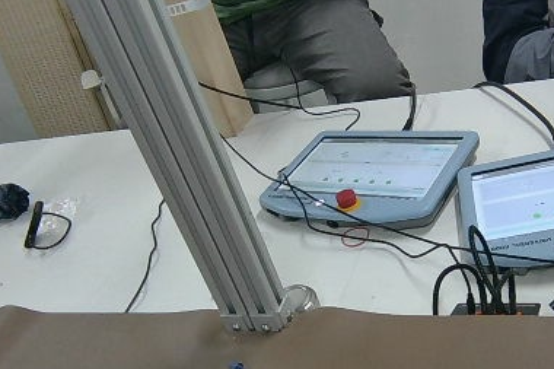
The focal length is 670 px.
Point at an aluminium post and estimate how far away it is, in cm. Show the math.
Location: (164, 130)
Opposite edges: (122, 117), (196, 81)
Span in pixels = √((196 − 122)² + (117 − 81)²) = 82 px
True span ≈ 6.8 cm
Depth = focal length × true span / span in pixels = 670 × 6.8 / 82 = 55.6 cm
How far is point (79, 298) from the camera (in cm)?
100.4
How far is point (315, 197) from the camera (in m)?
1.010
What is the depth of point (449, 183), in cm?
94.5
